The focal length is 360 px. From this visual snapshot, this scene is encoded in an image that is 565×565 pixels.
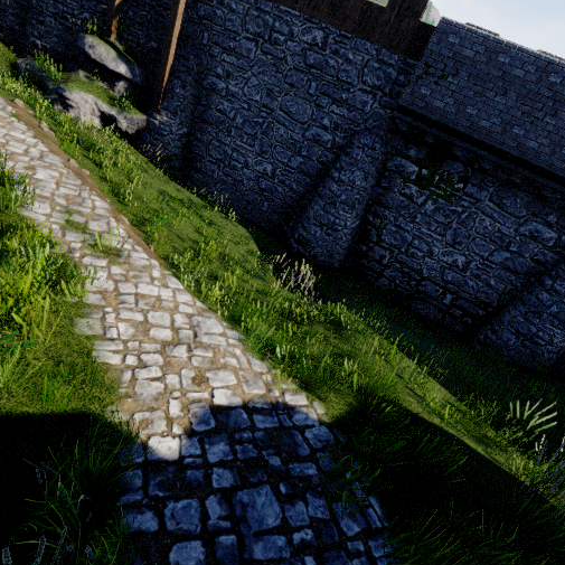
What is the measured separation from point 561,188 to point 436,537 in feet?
37.8

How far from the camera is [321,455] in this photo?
4539 mm

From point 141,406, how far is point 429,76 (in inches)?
499

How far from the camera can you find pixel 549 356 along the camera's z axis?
12123 millimetres

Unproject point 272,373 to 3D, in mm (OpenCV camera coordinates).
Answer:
(-167, 1395, 5543)

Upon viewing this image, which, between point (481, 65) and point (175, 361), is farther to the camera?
point (481, 65)

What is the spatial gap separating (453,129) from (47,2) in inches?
668

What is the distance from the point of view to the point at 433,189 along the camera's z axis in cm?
1313

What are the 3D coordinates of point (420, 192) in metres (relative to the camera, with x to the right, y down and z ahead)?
(5.03, -3.30, 13.33)

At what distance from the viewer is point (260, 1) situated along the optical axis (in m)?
13.0

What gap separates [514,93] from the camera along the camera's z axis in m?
10.9

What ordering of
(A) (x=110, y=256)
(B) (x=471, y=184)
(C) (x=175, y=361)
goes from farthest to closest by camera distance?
(B) (x=471, y=184), (A) (x=110, y=256), (C) (x=175, y=361)

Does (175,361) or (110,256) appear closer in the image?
(175,361)

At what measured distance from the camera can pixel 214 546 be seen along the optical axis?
325 cm

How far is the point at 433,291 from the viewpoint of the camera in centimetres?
1442

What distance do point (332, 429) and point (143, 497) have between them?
8.49 ft

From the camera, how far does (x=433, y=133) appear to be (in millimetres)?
12131

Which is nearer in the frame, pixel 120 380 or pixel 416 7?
pixel 120 380

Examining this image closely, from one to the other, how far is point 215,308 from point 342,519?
12.6 feet

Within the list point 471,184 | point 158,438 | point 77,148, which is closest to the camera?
point 158,438

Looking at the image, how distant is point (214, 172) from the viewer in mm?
16189

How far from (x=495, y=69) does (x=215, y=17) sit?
1027 centimetres

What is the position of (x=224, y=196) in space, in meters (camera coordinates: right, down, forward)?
(-2.73, -4.00, 16.43)
